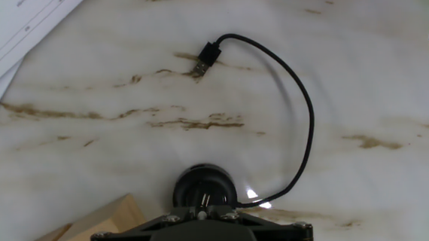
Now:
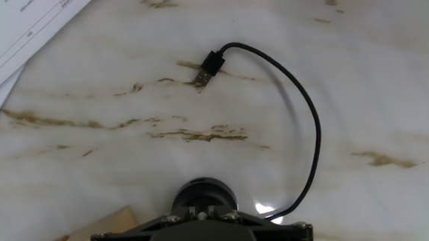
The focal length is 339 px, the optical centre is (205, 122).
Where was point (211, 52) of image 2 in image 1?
[208, 43]
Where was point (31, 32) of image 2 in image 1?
[28, 27]
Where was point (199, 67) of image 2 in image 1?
[197, 58]
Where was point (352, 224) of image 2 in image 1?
[344, 203]
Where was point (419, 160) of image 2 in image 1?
[405, 141]
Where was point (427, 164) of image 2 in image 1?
[412, 145]
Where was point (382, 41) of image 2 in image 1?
[369, 30]
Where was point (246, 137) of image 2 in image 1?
[243, 124]
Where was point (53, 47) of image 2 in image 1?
[51, 40]
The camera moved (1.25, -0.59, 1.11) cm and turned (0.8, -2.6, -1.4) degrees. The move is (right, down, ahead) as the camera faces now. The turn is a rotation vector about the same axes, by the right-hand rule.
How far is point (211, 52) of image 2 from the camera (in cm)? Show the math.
Match in image 1: (208, 43)
Lens distortion: small
With the camera's turn undone = (208, 43) rotated by (-0.8, 2.6, 1.4) degrees = (225, 48)
Disparity in x = 225 - 211 = 14 px
Pixels from centre = 225 - 205 = 20 px
Depth = (focal length * move right - pixels from centre * move ahead) / disparity = (339 * 1.25 - 20 * 1.11) / 14 = (423.75 - 22.2) / 14 = 401.55 / 14 = 28.7 cm
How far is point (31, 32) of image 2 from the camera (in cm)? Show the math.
Match in image 1: (28, 27)
Lens distortion: small
With the camera's turn undone = (28, 27) rotated by (-0.8, 2.6, 1.4) degrees = (50, 30)
Disparity in x = 50 - 31 = 19 px
Pixels from centre = 50 - 205 = -155 px
Depth = (focal length * move right - pixels from centre * move ahead) / disparity = (339 * 1.25 - (-155) * 1.11) / 19 = (423.75 - (-172.05)) / 19 = 595.8 / 19 = 31.4 cm
